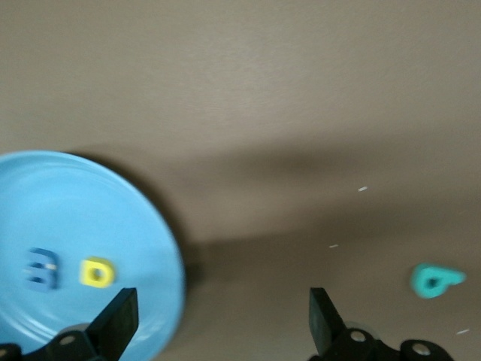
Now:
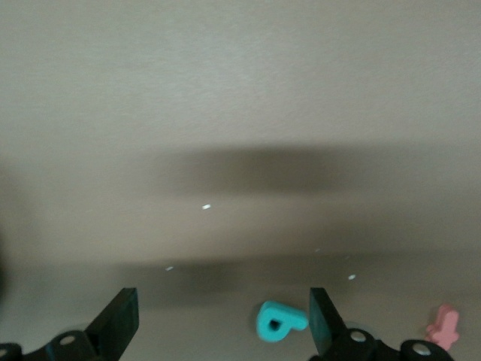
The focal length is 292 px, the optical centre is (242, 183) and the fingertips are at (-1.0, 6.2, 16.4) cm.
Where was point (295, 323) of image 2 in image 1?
[452, 278]
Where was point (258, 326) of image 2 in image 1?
[416, 286]
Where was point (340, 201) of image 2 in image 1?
out of view
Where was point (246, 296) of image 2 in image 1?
[399, 261]
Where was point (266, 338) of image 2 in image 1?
[426, 295]
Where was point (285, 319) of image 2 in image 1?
[442, 277]
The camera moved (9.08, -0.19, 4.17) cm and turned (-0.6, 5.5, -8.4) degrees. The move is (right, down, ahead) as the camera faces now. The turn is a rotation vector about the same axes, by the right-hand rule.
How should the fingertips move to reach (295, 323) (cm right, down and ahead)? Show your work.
Match in image 1: (452, 278)
Lens distortion: small
Without the rotation = (452, 278) rotated by (0.6, -5.5, 8.4) degrees = (397, 295)
Parallax in x = 397 - 295 = 102 px
Pixels from centre = 397 - 242 = 155 px
Depth = (focal length × move right - pixels from centre × move ahead) / parallax = (292 × 9.08 - 155 × 4.17) / 102 = (2651.36 - 646.35) / 102 = 2005.01 / 102 = 19.7 cm
Right of the camera = (x - centre x) × depth / focal length = (295 - 242) × 19.7 / 292 = 3.6 cm
Down from the camera = (y - centre y) × depth / focal length = (323 - 183) × 19.7 / 292 = 9.4 cm
From the fingertips = (right, down, depth) - fingertips = (3.6, 9.4, 19.7) - (-1.0, 6.2, 16.4) = (4.6, 3.2, 3.3) cm
Would closing now pinch that exact spot? no
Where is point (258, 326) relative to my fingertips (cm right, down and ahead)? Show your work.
Match in image 1: (416, 286)
Lens distortion: small
Without the rotation = (416, 286) rotated by (0.6, -5.5, 8.4) degrees = (364, 299)
Parallax in x = 364 - 258 = 106 px
Pixels from centre = 364 - 242 = 122 px
Depth = (focal length × move right - pixels from centre × move ahead) / parallax = (292 × 9.08 - 122 × 4.17) / 106 = (2651.36 - 508.74) / 106 = 2142.62 / 106 = 20.2 cm
Right of the camera = (x - centre x) × depth / focal length = (258 - 242) × 20.2 / 292 = 1.1 cm
Down from the camera = (y - centre y) × depth / focal length = (326 - 183) × 20.2 / 292 = 9.9 cm
From the fingertips = (right, down, depth) - fingertips = (1.1, 9.9, 20.2) - (-1.0, 6.2, 16.4) = (2.1, 3.7, 3.8) cm
Would closing now pinch that exact spot? no
